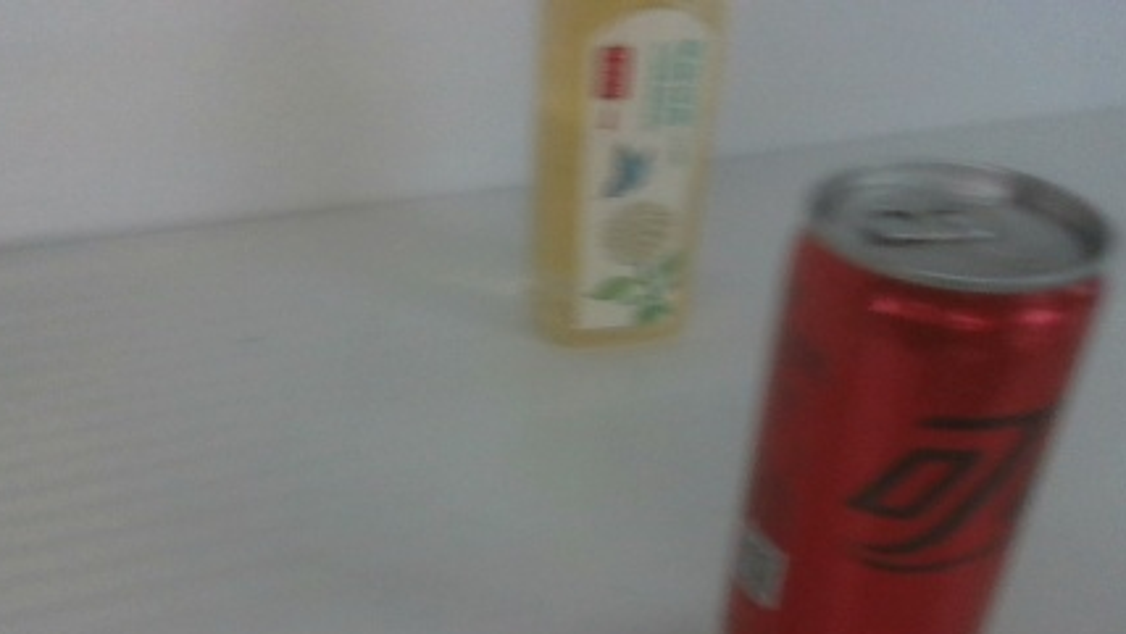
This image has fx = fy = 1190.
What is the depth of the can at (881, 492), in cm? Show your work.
Real size: about 5.2 cm
Endpoints: (755, 456), (1015, 531)
Size in the image = sqrt((1015 - 755)^2 + (531 - 456)^2) = 271 px
Distance from the camera = focal length * real size / size in the image = 1190 * 5.2 / 271 = 22.8 cm
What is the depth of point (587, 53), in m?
0.404
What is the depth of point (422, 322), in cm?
50.0
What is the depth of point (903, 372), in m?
0.209
